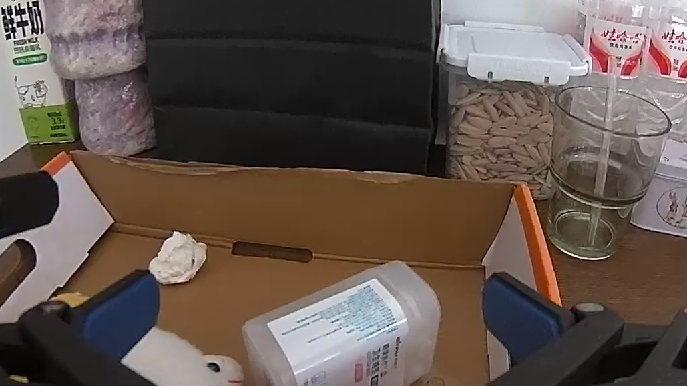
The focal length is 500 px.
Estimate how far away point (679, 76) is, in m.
0.353
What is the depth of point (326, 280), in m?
0.320
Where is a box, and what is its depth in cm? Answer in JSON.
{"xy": [48, 117], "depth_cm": 51.9}
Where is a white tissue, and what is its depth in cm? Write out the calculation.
Location: (181, 255)
Endpoints: (160, 249), (196, 273)
Size in the image = sqrt((196 - 160)^2 + (273 - 249)^2) = 43 px
Real size ≈ 2.9 cm
Distance from the camera = focal length * real size / size in the image = 500 * 2.9 / 43 = 33.7 cm
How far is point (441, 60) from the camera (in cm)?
36.2
